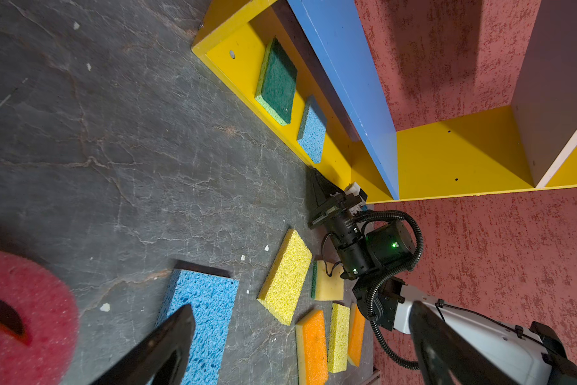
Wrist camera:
Seen from the camera, the offset of the pale yellow sponge near (279,294) from the blue sponge near (204,290) is 6.8 cm right, 4.7 cm down and 9.7 cm forward.
Sliding the green sponge near (275,92) over to the pale yellow sponge near (279,294) would move it in the image in this vertical direction: down.
Side of the green sponge near (275,92) the gripper is on (as seen in the image): right
toward the blue sponge near (204,290), the camera-relative depth direction for the green sponge near (275,92): closer
